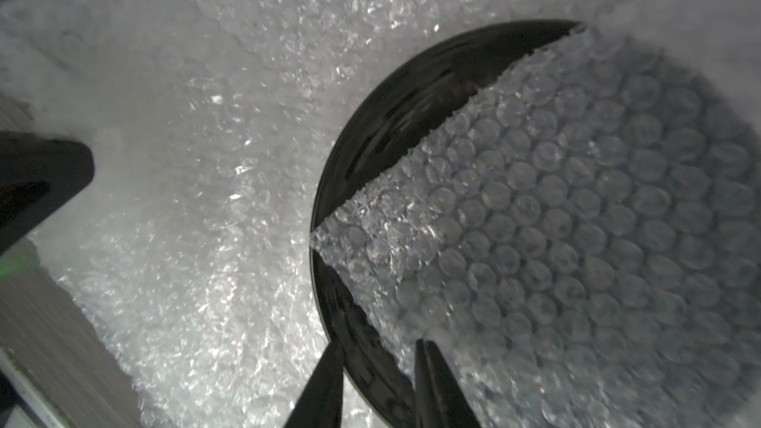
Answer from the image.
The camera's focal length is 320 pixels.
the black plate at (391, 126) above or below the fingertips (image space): above
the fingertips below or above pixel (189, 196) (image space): below
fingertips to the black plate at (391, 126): 7 centimeters
